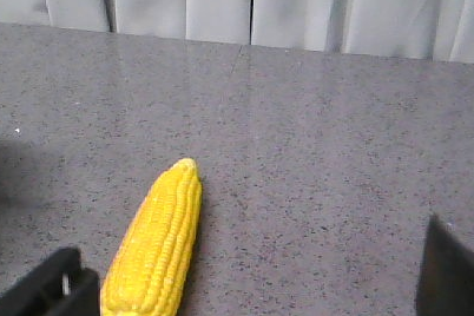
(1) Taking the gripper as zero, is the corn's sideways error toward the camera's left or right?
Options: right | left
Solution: left
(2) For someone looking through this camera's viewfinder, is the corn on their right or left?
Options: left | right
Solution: left
